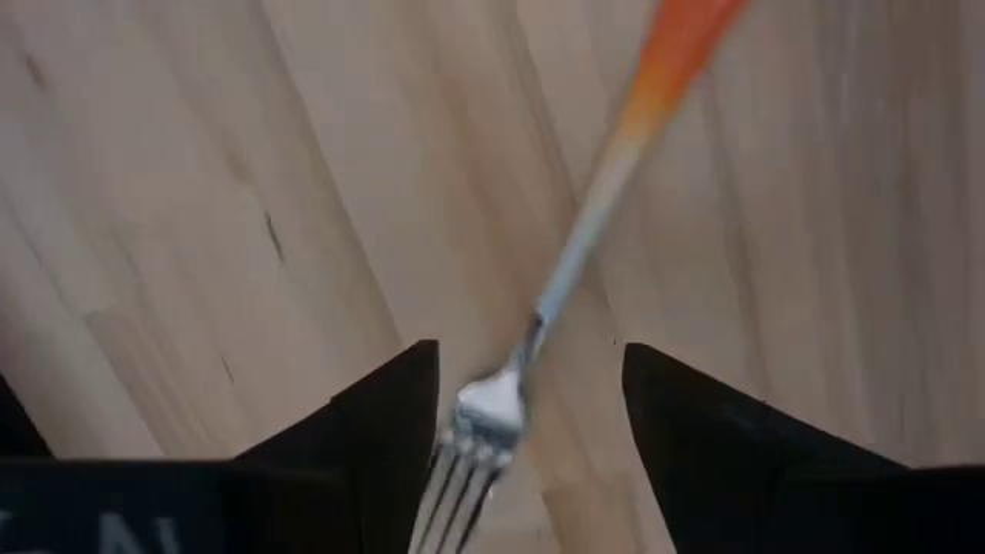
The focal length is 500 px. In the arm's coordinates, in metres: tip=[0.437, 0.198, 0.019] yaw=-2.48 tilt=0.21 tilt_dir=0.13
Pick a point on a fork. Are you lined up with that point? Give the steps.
Fork: at (562, 285)
Where the gripper would land: (549, 339)
Error right in the image ≈ 0.002 m
Error up in the image ≈ 0.015 m
Image right, in the arm's axes = (cos(yaw), sin(yaw)) = (cos(-2.48), sin(-2.48)) = (-0.789, -0.614)
Image up, in the arm's axes = (-sin(yaw), cos(yaw)) = (0.614, -0.789)
Move = error right × image right + error up × image up = 0.002 × (-0.789, -0.614) + 0.015 × (0.614, -0.789) = (0.008, -0.013) m
New position = tip + move = (0.437, 0.198) + (0.008, -0.013) = (0.445, 0.185) m
Length of the move = √(0.008² + (-0.013)²) = 0.015 m
Lined up (within 0.02 m)? 0.015 < 0.02, so yes
